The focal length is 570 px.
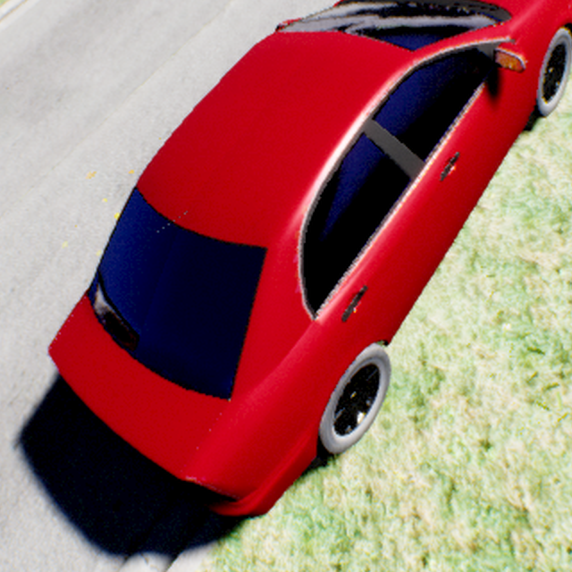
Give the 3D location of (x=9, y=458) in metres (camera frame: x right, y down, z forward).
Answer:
(-2.24, 1.35, 5.10)

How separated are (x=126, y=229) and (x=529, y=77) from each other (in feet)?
10.00

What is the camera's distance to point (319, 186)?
3091 mm

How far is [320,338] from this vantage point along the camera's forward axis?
322 centimetres

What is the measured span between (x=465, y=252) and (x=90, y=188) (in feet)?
13.8

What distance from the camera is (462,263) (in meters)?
4.26

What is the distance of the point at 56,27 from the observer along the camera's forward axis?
28.3 ft

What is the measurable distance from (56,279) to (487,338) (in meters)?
4.16

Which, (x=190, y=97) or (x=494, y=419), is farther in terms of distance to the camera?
(x=190, y=97)

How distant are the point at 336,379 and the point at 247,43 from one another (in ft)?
15.9

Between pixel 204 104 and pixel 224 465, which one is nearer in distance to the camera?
pixel 224 465

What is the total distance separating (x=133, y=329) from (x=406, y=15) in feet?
9.53

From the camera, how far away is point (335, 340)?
328cm

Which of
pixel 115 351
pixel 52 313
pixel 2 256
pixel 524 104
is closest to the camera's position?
pixel 115 351

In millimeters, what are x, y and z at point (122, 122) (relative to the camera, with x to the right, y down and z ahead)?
(-1967, -2000, 6782)

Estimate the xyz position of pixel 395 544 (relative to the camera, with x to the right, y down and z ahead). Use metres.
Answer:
(0.66, 1.48, 3.64)

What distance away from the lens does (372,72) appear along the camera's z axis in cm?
332

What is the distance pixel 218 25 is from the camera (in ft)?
23.2

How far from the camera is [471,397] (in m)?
3.83

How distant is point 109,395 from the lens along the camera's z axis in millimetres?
3498

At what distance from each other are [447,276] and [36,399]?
3645 millimetres

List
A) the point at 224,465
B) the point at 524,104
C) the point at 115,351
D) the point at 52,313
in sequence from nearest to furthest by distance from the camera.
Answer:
the point at 224,465 < the point at 115,351 < the point at 524,104 < the point at 52,313

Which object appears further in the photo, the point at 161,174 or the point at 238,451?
the point at 161,174
